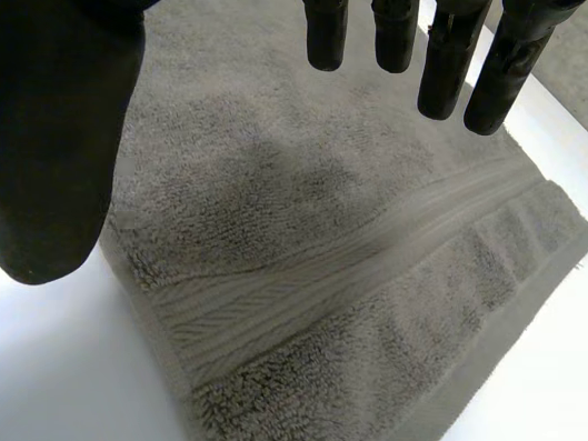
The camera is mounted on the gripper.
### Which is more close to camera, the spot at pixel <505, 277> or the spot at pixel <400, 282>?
the spot at pixel <400, 282>

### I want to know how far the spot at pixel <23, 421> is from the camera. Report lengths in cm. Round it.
12 cm

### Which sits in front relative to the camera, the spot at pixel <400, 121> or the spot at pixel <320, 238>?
the spot at pixel <320, 238>

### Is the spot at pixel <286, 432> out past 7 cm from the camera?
yes

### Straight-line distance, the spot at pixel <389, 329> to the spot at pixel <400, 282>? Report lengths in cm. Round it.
3 cm

